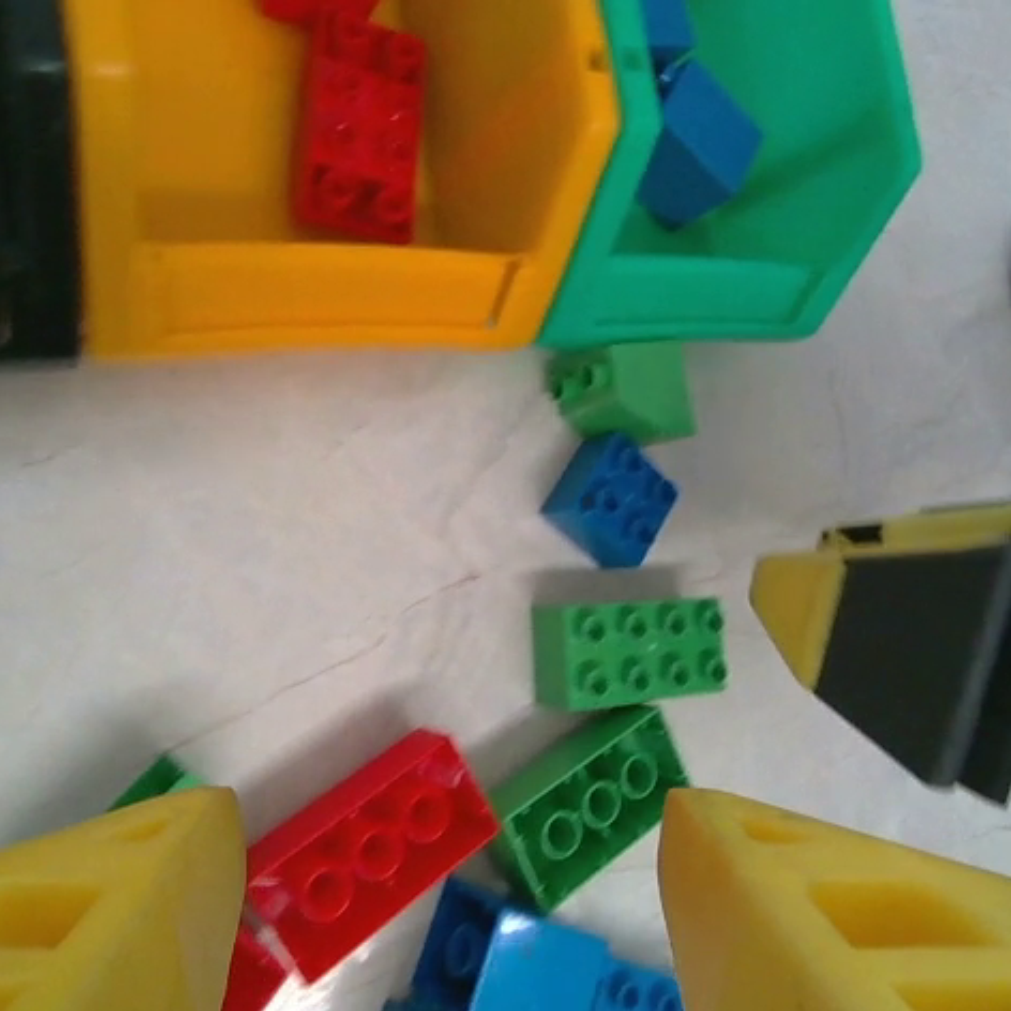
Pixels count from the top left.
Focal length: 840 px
[INFO] the red brick length estimate: 6.3cm.
[INFO] the red brick - width: 3.5cm.
[INFO] the red brick depth (from camera): 21.9cm.
